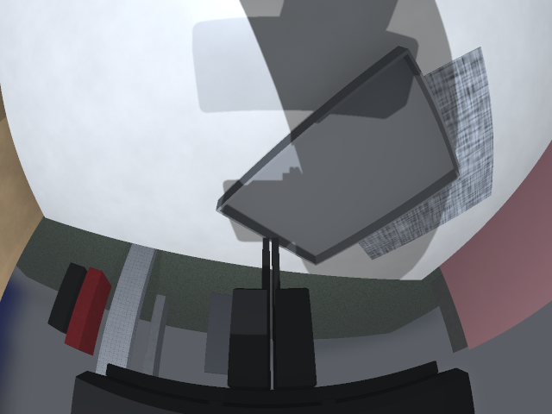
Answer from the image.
remaining stroke from the fingertips to the point at (278,13) ... 13.6 centimeters
finger-to-tray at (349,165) gap ... 16.3 centimeters
the point at (224,2) approach depth from the jaw tips ... 13.6 centimeters
the point at (406,254) axial distance ahead of gripper ... 13.6 centimeters
the point at (406,254) left/right from fingers ... 25.7 centimeters to the right
